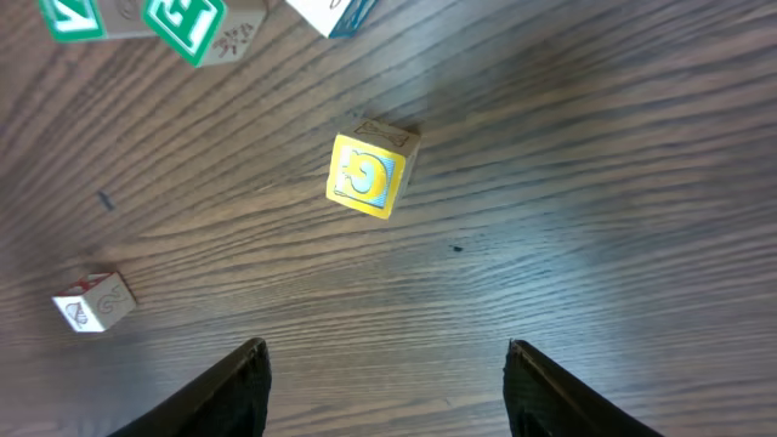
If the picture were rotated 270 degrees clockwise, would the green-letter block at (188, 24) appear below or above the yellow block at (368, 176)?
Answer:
below
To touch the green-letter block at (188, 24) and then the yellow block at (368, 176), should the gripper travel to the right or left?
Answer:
right
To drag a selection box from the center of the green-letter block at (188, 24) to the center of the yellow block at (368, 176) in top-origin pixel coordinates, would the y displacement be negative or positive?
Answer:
positive
